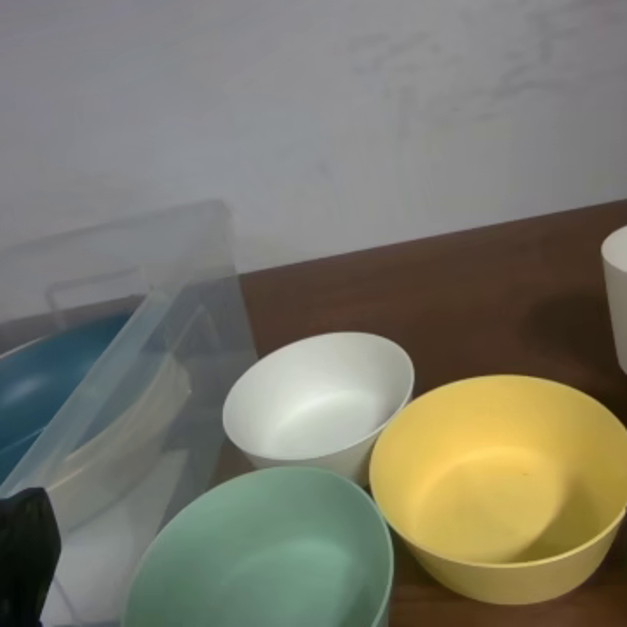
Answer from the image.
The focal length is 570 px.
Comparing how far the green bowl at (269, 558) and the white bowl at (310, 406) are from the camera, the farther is the white bowl.
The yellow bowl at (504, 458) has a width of 11.7 cm.
